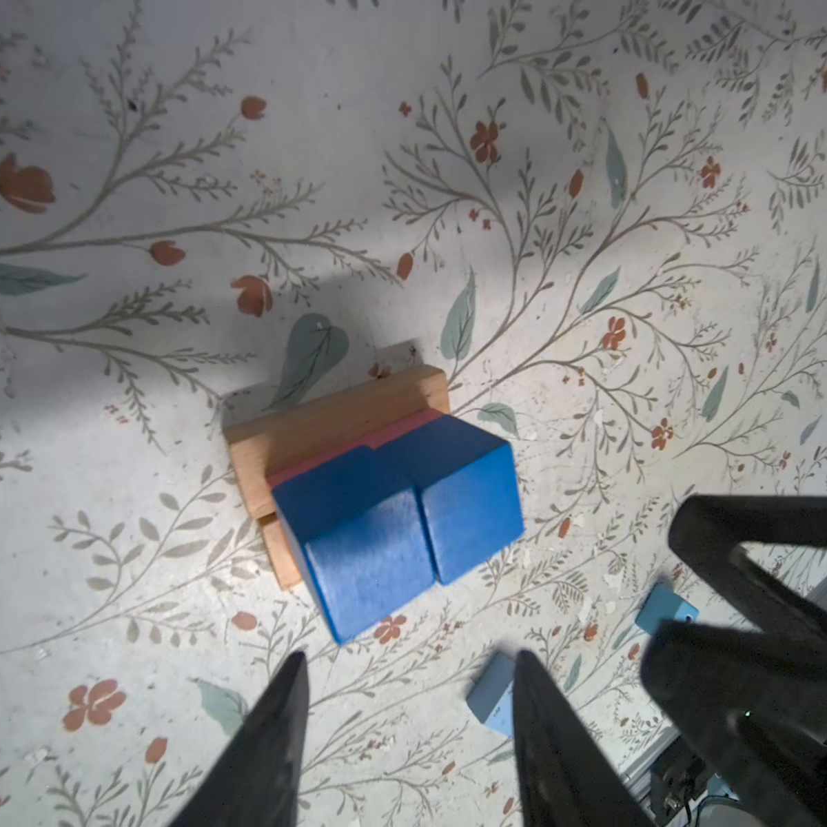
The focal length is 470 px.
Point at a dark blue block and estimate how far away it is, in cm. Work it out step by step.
Pixel: (346, 506)
Opposite edges: (300, 569), (418, 512)
Size in the image = √((418 - 300)² + (569 - 512)²) = 131 px
True size ≈ 3.0 cm
Depth = focal length · true size / size in the image = 470 · 3.0 / 131 = 10.8 cm
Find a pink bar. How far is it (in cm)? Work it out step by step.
Pixel: (415, 420)
Opposite edges: (268, 485), (439, 411)
Size in the image = √((439 - 268)² + (485 - 411)²) = 186 px
True size ≈ 5.8 cm
Depth = focal length · true size / size in the image = 470 · 5.8 / 186 = 14.7 cm
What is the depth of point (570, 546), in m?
0.25
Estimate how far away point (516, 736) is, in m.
0.09
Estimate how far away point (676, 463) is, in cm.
27.7
